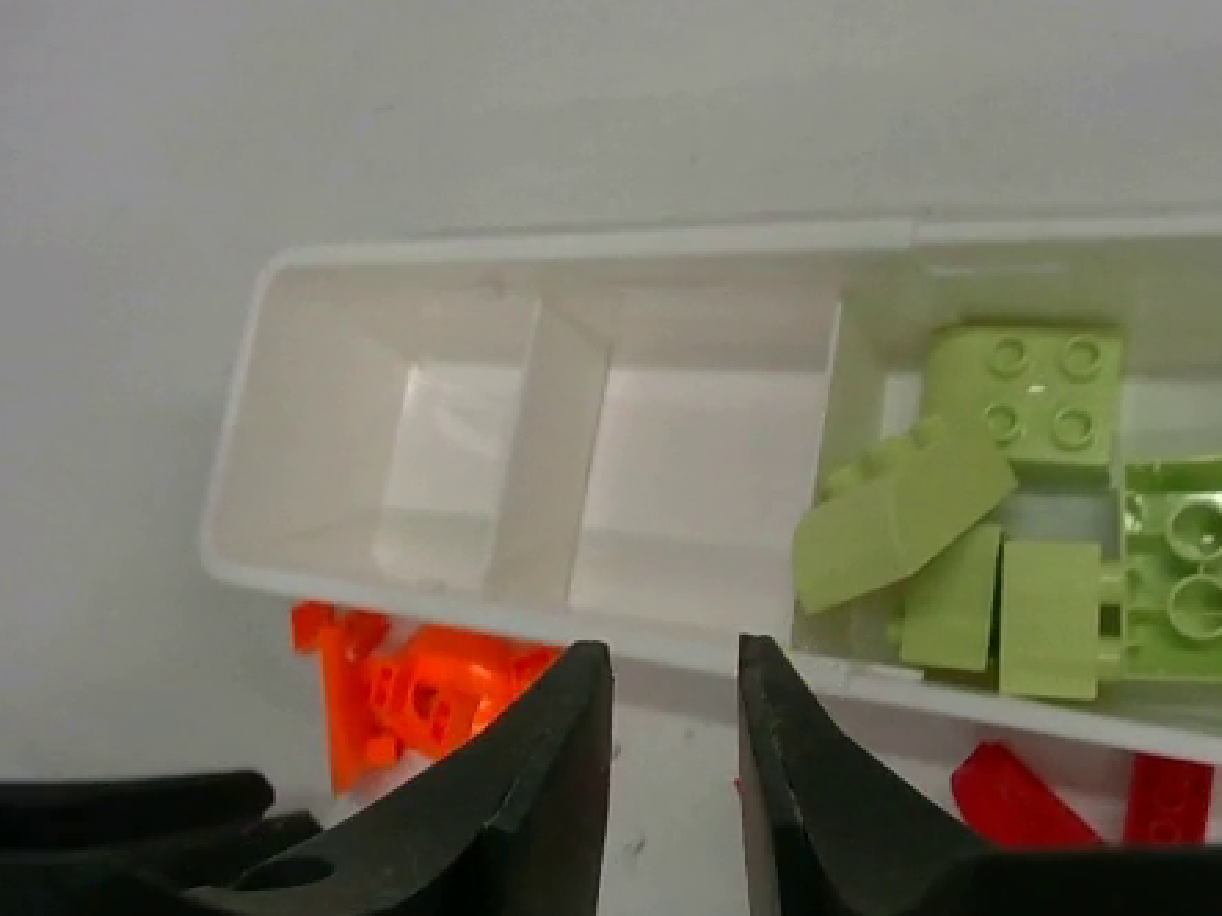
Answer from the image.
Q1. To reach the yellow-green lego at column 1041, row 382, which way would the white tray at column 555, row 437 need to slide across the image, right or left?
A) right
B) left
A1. A

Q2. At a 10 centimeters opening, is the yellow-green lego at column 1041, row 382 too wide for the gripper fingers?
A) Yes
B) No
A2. B

